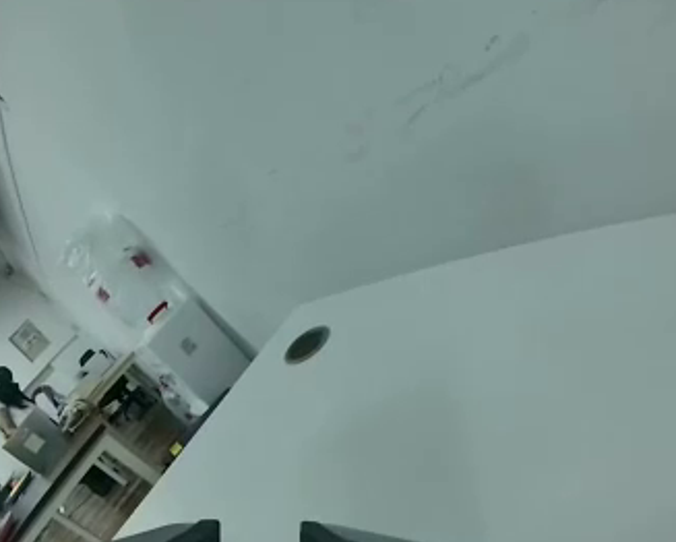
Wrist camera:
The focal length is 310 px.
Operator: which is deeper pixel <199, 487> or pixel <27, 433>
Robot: pixel <27, 433>
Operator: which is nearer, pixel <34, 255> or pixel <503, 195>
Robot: pixel <503, 195>
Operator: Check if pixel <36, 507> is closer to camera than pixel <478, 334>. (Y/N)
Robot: N
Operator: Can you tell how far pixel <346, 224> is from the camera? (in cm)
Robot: 66.8
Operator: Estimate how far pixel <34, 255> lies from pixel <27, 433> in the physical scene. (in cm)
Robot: 225.5
